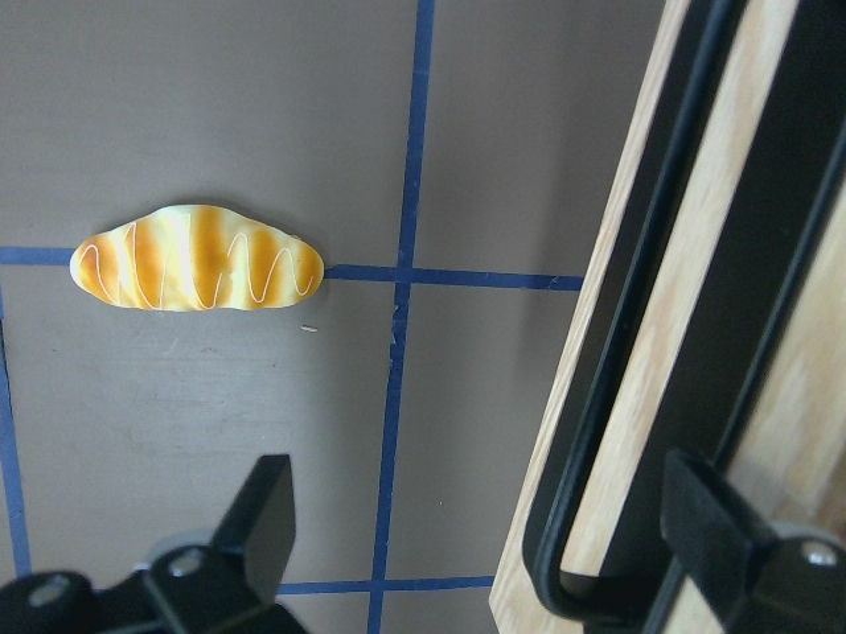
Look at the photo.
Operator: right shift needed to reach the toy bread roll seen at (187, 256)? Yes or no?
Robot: no
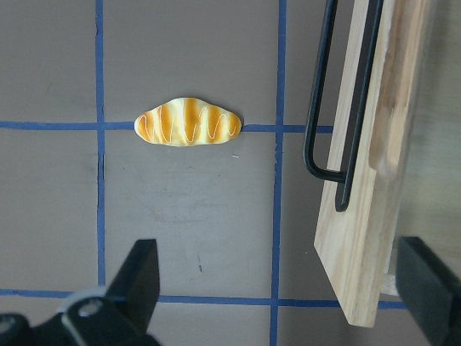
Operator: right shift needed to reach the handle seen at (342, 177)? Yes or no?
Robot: yes
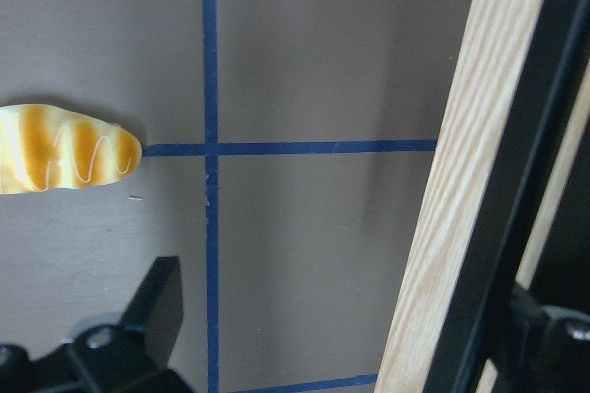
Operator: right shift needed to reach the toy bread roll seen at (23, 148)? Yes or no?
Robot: no
